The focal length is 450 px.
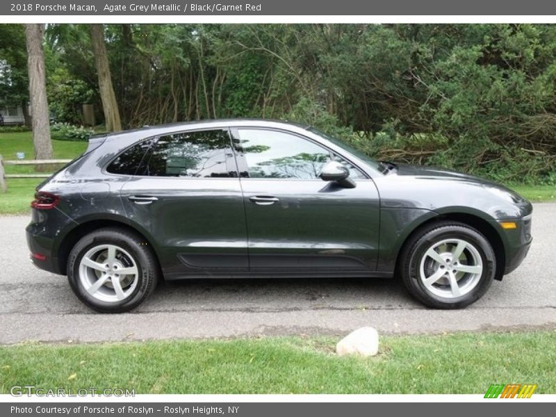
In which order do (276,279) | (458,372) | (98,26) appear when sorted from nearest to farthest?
(458,372)
(276,279)
(98,26)

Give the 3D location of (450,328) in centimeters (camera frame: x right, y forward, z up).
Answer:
(140, 366, -97)

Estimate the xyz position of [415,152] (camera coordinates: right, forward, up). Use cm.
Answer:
(368, 1208, 150)

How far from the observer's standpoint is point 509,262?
3.97m

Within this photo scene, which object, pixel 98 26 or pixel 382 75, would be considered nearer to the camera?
pixel 382 75

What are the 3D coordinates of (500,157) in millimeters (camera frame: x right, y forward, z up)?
(5480, 11109, 1261)

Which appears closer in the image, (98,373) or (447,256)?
(98,373)

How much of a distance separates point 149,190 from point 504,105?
878cm

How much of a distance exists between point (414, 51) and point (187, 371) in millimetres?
10228

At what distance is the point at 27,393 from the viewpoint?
2.78 metres

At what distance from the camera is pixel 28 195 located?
9656mm

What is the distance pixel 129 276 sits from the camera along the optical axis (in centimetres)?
413

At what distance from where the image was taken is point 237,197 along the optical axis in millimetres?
3879

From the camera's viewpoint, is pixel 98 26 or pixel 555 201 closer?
pixel 555 201

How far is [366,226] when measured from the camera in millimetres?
3898

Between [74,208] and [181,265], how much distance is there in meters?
1.05

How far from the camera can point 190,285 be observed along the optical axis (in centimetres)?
472

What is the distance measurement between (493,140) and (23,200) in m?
10.6

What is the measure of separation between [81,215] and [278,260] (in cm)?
176

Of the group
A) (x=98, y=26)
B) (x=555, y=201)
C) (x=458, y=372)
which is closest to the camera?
(x=458, y=372)

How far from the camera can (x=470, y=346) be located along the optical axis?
3213 millimetres

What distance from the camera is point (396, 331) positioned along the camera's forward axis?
3.63 metres

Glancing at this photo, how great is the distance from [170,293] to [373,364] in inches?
91.2
